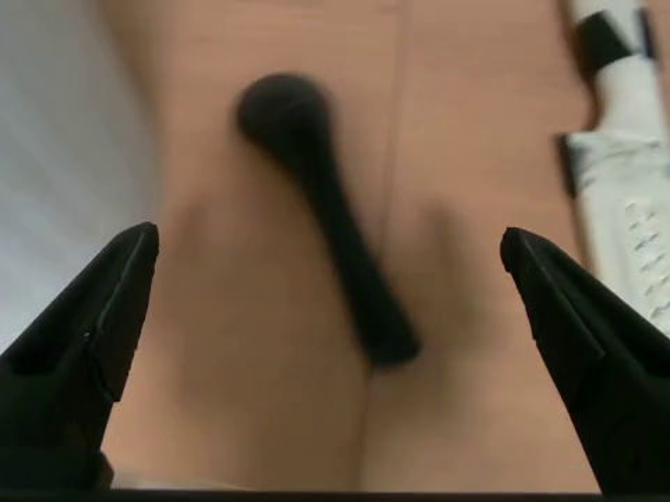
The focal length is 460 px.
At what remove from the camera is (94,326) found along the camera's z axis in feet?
0.265

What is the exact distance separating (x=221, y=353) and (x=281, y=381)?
0.096 ft

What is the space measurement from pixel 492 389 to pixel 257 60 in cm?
20.4

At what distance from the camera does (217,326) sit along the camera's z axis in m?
0.202

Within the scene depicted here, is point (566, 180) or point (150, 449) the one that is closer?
point (150, 449)

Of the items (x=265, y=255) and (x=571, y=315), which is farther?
(x=265, y=255)

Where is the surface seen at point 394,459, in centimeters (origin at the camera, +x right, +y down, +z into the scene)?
(2.3, 8.4, 18.5)

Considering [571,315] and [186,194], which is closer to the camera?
[571,315]

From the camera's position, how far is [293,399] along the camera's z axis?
0.628ft

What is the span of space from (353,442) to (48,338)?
140 mm

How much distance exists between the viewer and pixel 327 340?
20.4 cm

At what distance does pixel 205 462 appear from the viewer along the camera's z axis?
0.586 feet

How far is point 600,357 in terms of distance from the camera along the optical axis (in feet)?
0.285

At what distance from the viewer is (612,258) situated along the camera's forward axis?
0.221 metres

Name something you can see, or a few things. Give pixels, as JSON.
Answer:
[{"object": "white knife", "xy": [644, 209]}, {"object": "black utensil", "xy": [342, 258]}]

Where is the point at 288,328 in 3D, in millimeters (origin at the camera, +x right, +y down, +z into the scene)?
(-22, 35, 205)

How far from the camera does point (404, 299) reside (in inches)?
8.53

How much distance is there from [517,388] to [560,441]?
0.025m
